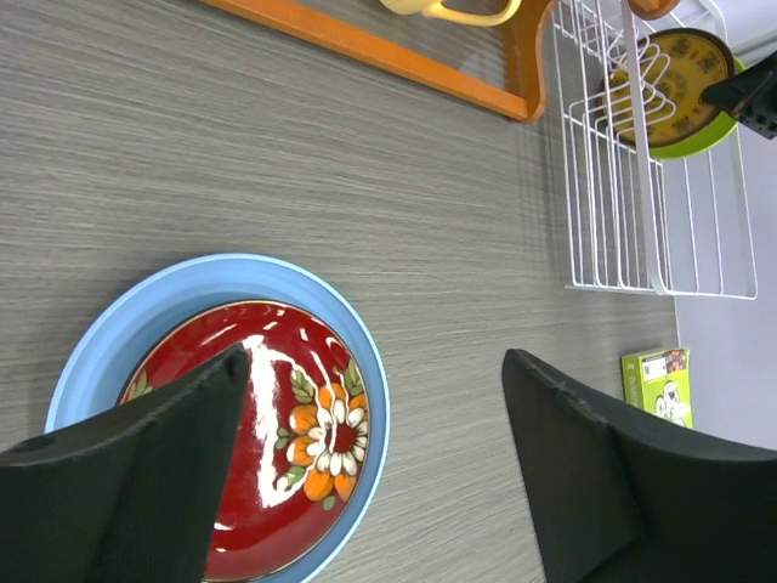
the dish rack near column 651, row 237 distance (gripper tips)	0.377m
end effector advance needed to reach the blue plate near column 192, row 286	0.093m
distance, fingertips to the red plate near column 300, row 446	0.176m
the blue plate near column 192, row 286 L-R distance from jaws	0.106m left
